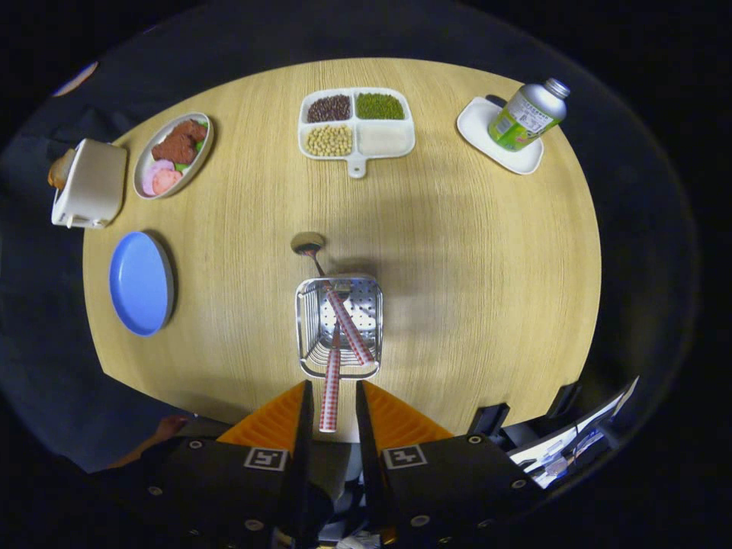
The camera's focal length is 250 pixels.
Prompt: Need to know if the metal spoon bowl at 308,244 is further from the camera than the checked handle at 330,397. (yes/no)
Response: Yes.

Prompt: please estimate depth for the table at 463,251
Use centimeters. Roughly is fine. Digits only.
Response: 29

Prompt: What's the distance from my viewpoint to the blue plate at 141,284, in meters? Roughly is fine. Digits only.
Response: 0.32

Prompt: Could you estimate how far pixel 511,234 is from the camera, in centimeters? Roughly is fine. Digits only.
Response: 28

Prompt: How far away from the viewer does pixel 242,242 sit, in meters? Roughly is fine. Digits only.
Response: 0.31

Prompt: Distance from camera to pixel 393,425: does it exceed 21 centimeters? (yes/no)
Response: No.

